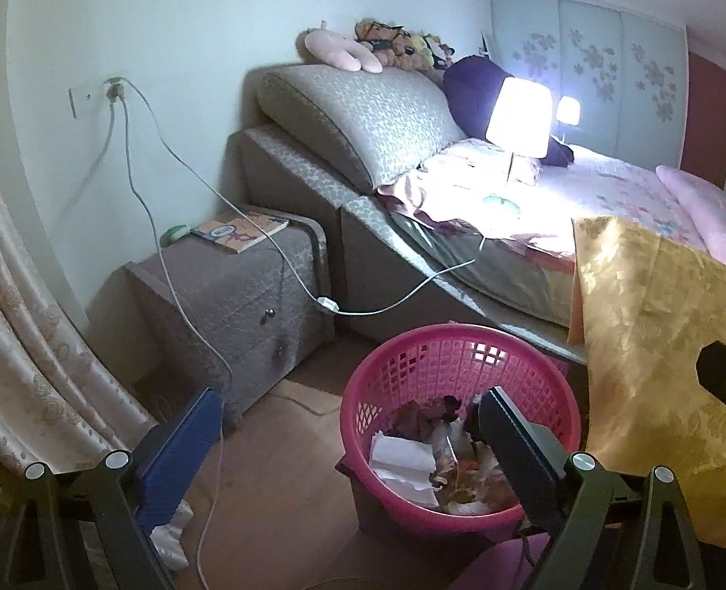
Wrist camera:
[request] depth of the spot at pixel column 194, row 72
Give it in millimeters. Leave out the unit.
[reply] 722
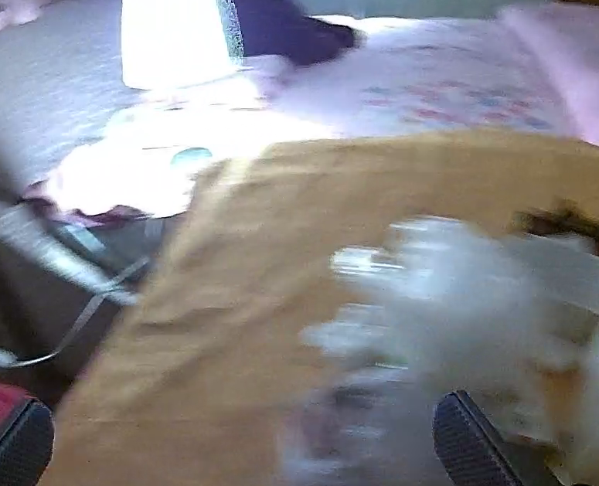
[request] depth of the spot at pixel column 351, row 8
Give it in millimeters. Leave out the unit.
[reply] 3322
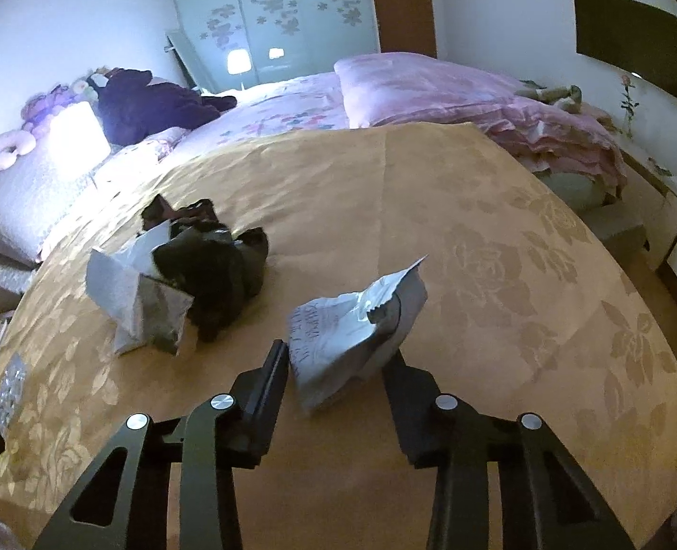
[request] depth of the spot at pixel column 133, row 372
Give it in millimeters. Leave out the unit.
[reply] 130
